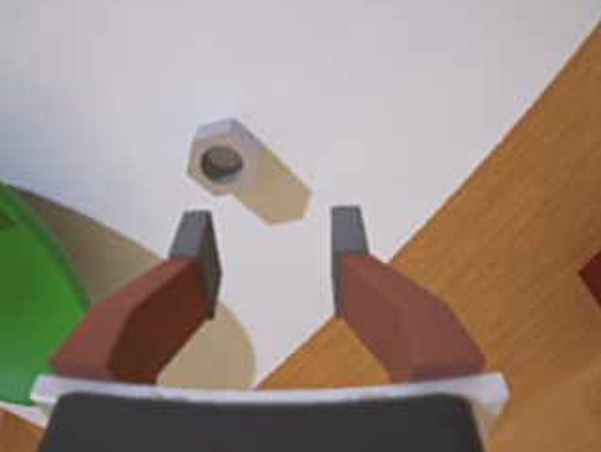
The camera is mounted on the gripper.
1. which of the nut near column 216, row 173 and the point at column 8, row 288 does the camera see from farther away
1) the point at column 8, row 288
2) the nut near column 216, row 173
1)
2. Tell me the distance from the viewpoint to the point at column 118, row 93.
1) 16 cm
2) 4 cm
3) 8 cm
1)
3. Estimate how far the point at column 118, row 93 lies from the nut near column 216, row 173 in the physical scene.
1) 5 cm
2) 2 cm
1)
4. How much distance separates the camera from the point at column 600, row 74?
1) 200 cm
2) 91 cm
2)
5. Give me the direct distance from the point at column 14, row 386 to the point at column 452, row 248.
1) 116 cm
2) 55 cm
1)
